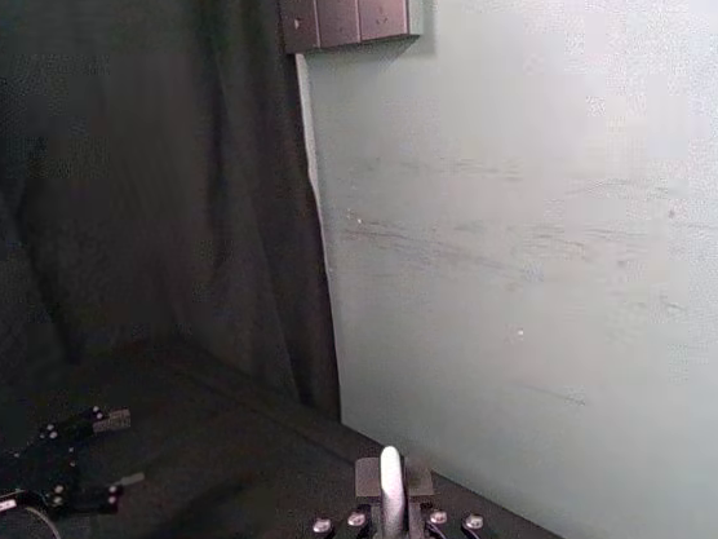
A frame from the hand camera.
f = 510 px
Operator: What's the camera depth reading for the surface at x=474, y=230?
Robot: 79.2 cm
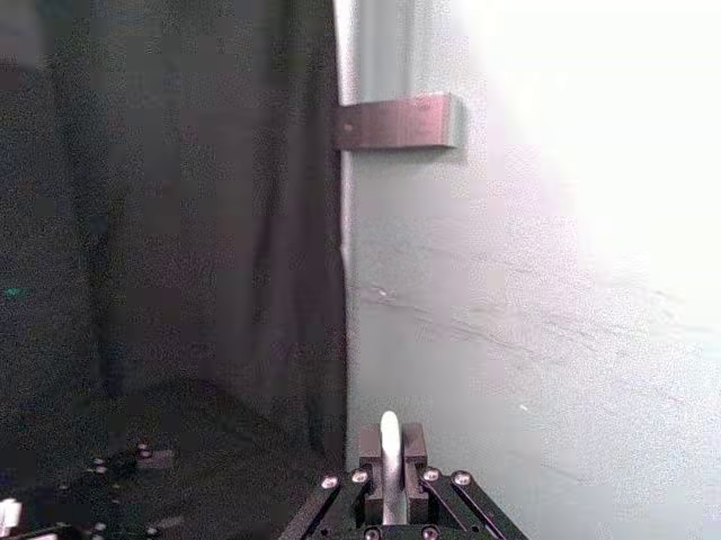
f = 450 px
Operator: What's the camera depth reading for the surface at x=178, y=33?
Robot: 77.4 cm
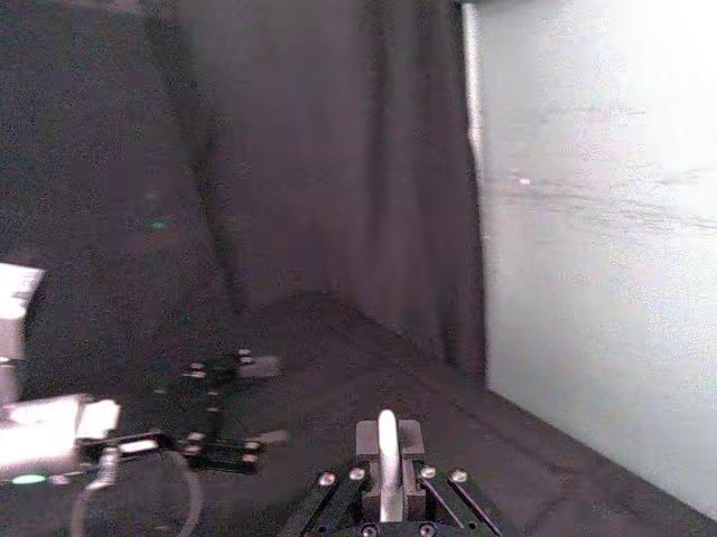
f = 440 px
Operator: What's the camera depth reading for the surface at x=267, y=91?
Robot: 73.3 cm
